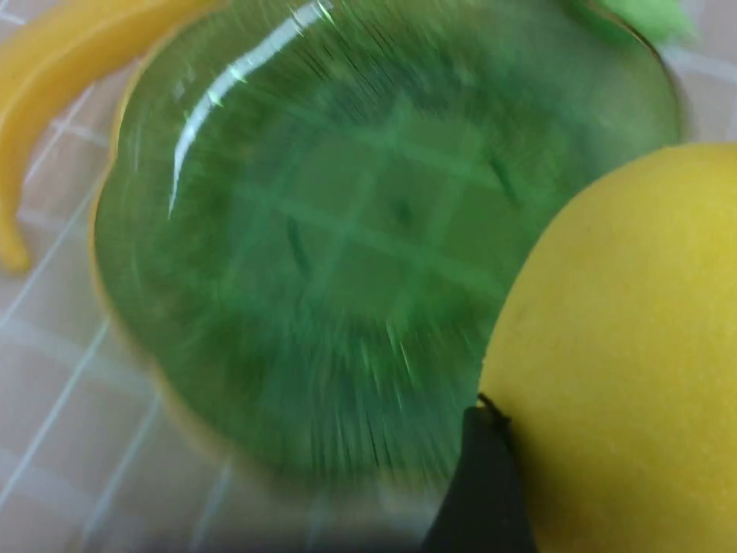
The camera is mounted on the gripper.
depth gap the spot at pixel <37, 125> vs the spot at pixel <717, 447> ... 26.9 centimeters
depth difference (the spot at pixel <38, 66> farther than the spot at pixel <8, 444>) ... 5.2 centimeters
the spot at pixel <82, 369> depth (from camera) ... 29.7 centimeters
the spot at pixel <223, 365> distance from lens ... 27.3 centimeters
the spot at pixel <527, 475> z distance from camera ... 9.4 centimeters
